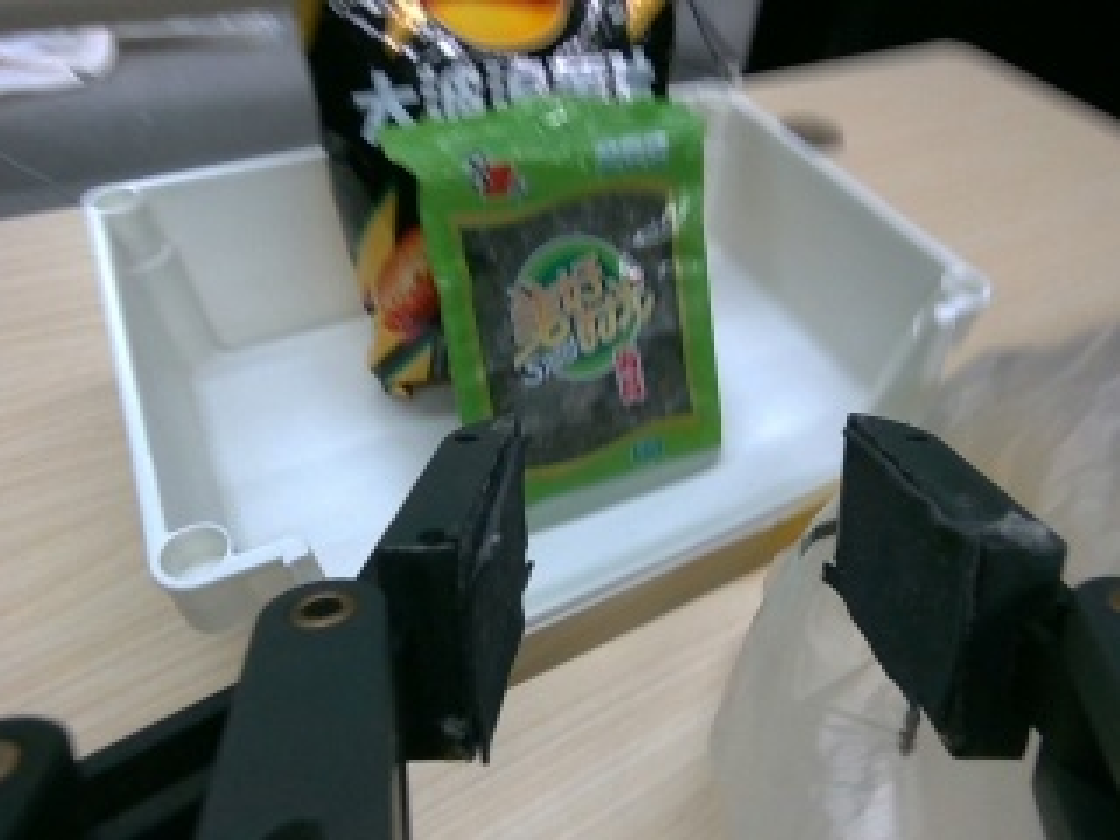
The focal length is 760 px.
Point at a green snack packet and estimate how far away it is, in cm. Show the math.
Location: (558, 180)
Endpoints: (536, 102), (628, 472)
Apparent size = sqrt((628 - 536)^2 + (472 - 102)^2) = 381 px
Real size: about 13.8 cm
Depth = focal length * real size / apparent size = 760 * 13.8 / 381 = 27.5 cm
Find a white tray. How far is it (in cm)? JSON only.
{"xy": [281, 453], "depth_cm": 30.2}
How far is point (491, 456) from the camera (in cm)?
9.0
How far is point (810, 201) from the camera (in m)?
0.355
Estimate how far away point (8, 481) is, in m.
0.285
